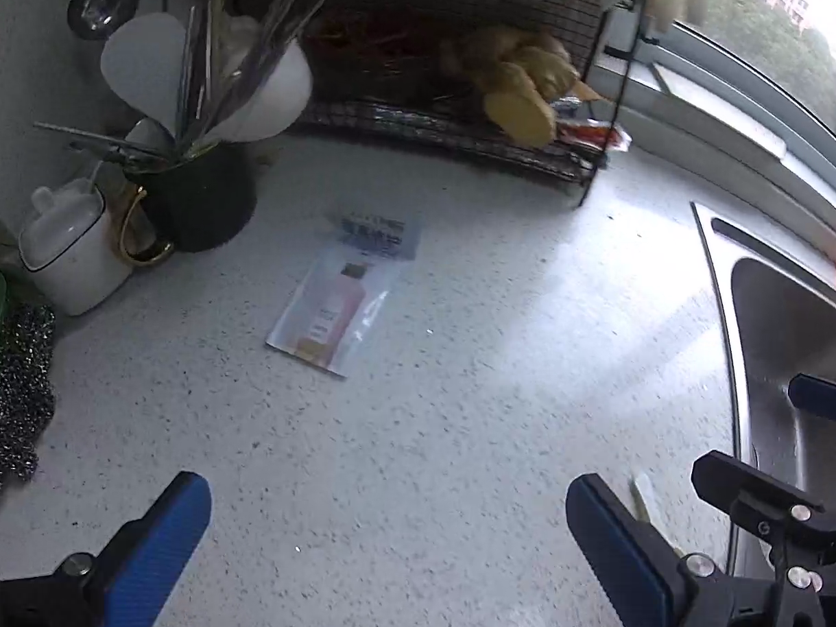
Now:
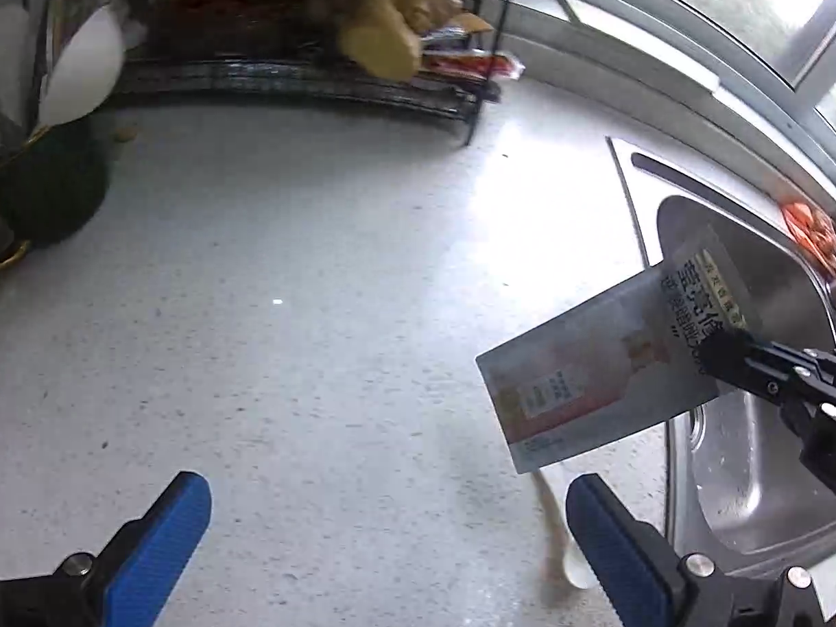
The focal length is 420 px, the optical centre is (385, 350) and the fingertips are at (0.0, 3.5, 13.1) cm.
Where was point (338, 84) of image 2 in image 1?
[474, 140]
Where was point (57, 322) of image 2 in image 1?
[185, 323]
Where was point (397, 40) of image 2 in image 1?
[536, 111]
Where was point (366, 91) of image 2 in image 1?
[499, 150]
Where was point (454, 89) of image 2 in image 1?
[570, 155]
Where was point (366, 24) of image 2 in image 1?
[506, 90]
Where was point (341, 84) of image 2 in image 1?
[477, 140]
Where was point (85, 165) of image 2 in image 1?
[234, 181]
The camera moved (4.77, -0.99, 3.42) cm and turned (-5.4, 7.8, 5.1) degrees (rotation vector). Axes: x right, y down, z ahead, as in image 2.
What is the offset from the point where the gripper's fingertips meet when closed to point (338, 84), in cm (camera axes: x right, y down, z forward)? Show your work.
Same point in image 1: (474, 140)
Lens distortion: too large to triangulate
Depth ≈ 25.4 cm
Right of the camera ≈ -3.3 cm
Down from the camera ≈ -19.0 cm
Offset = (right, down, depth) - fingertips = (-3.3, -19.0, 25.4) - (0.0, 3.5, 13.1) = (-3.3, -22.5, 12.3) cm
Would closing now pinch that exact spot? no
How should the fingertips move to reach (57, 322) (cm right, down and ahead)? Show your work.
Same point in image 1: (185, 323)
Lens distortion: too large to triangulate
Depth ≈ 20.4 cm
Right of the camera ≈ -20.6 cm
Down from the camera ≈ -1.8 cm
Offset = (right, down, depth) - fingertips = (-20.6, -1.8, 20.4) - (0.0, 3.5, 13.1) = (-20.6, -5.3, 7.3) cm
Would closing now pinch that exact spot? no
